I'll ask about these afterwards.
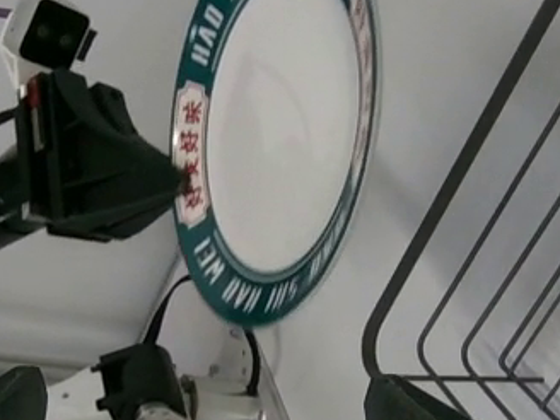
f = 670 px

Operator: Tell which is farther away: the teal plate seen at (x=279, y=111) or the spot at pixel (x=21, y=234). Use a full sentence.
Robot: Between the teal plate seen at (x=279, y=111) and the spot at pixel (x=21, y=234), the one lying at greater depth is the spot at pixel (x=21, y=234).
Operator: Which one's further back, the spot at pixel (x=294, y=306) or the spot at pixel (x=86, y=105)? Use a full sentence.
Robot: Between the spot at pixel (x=294, y=306) and the spot at pixel (x=86, y=105), the one lying at greater depth is the spot at pixel (x=86, y=105).
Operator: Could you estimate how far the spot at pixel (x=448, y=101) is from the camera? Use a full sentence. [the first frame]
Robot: The distance between the lens and the spot at pixel (x=448, y=101) is 54.7cm.
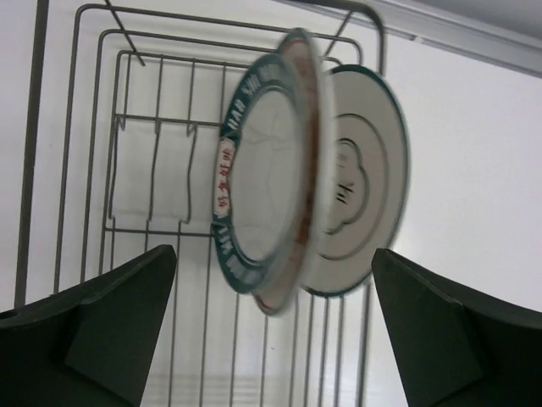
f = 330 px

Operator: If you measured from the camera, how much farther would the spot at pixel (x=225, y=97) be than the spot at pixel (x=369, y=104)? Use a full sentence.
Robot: Measured from the camera, the spot at pixel (x=225, y=97) sits behind the spot at pixel (x=369, y=104) by 11.9cm.
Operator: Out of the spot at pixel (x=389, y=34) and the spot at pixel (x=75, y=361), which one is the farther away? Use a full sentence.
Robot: Between the spot at pixel (x=389, y=34) and the spot at pixel (x=75, y=361), the greater distance from the camera belongs to the spot at pixel (x=389, y=34).
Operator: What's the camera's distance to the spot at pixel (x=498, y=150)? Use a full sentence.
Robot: From the look of it, the spot at pixel (x=498, y=150) is 39.5cm from the camera.
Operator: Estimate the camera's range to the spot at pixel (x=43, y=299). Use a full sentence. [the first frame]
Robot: Relative to the camera, the spot at pixel (x=43, y=299) sits at a depth of 96.4cm.
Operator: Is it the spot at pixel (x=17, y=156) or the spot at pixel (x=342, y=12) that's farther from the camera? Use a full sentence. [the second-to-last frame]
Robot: As for the spot at pixel (x=17, y=156) and the spot at pixel (x=342, y=12), the farther away is the spot at pixel (x=17, y=156).
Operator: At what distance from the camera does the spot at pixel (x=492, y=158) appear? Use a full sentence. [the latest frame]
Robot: From where the picture was taken, the spot at pixel (x=492, y=158) is about 39.4cm away.
